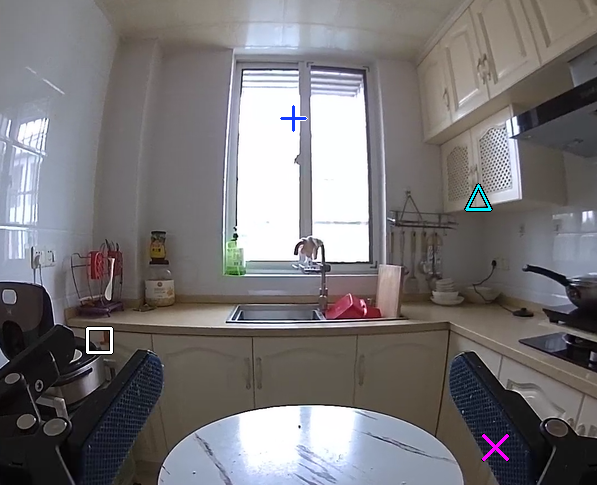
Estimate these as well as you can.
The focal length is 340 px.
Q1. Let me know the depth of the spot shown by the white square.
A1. 4.0 ft

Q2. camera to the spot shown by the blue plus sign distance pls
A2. 6.7 ft

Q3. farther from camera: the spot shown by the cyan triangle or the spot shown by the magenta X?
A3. the spot shown by the cyan triangle

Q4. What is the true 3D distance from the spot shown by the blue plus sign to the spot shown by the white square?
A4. 5.4 ft

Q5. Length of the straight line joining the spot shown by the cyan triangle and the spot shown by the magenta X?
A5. 5.8 ft

